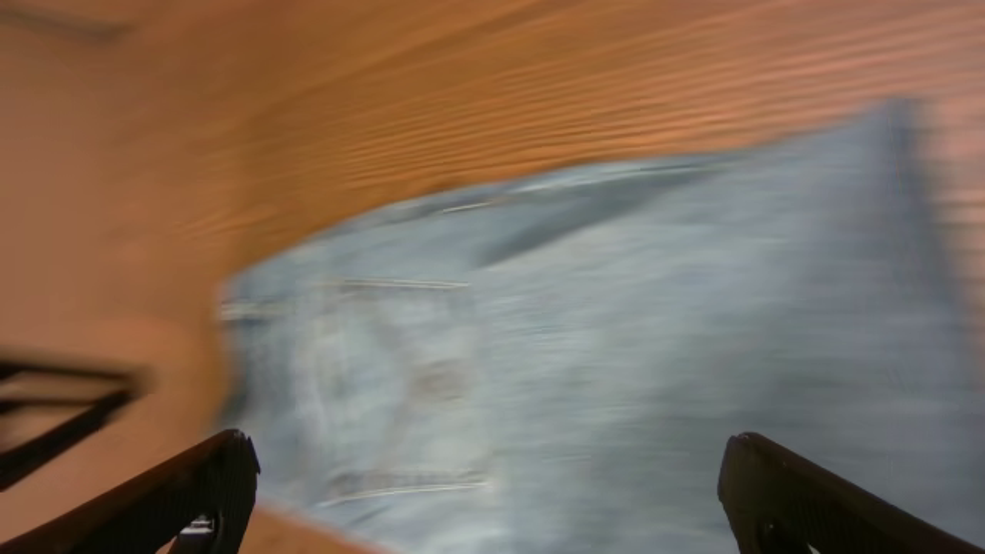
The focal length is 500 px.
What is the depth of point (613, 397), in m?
0.24
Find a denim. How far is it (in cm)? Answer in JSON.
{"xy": [514, 345], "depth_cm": 27.8}
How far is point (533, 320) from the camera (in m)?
0.27
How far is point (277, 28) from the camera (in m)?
0.43
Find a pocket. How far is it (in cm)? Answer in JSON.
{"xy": [391, 333], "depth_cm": 33.1}
